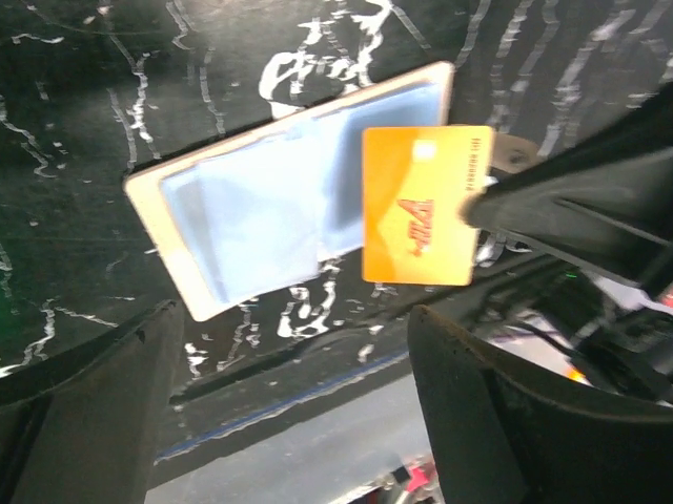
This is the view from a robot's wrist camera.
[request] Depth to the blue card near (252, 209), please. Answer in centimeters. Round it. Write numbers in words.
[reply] twenty-two centimetres
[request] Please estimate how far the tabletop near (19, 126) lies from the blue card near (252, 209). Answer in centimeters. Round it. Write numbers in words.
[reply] ten centimetres
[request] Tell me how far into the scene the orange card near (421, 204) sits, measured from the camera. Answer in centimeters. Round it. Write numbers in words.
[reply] twenty-one centimetres
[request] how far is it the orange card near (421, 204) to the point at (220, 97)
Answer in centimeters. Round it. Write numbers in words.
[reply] ten centimetres
